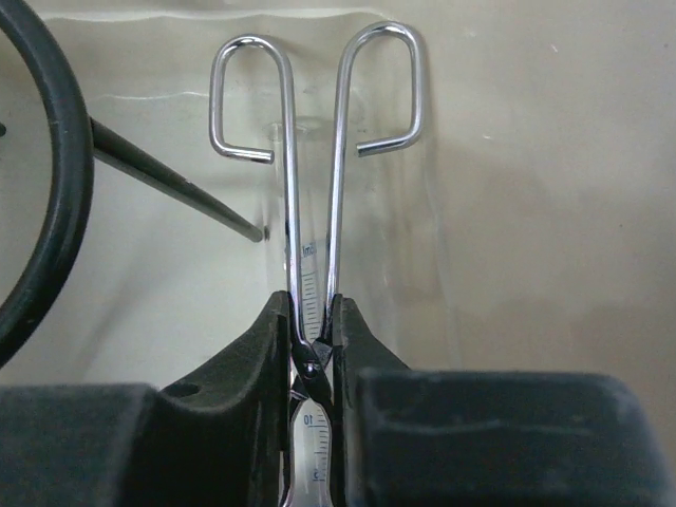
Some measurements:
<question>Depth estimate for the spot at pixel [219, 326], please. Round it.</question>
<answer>About 0.19 m</answer>
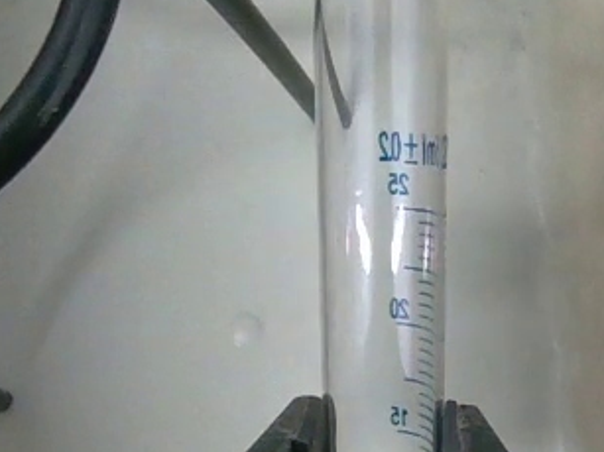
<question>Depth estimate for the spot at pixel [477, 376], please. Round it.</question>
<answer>About 0.21 m</answer>
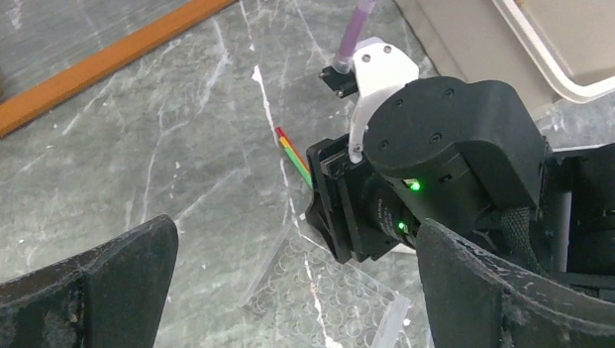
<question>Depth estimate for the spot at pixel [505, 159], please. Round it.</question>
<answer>About 0.17 m</answer>
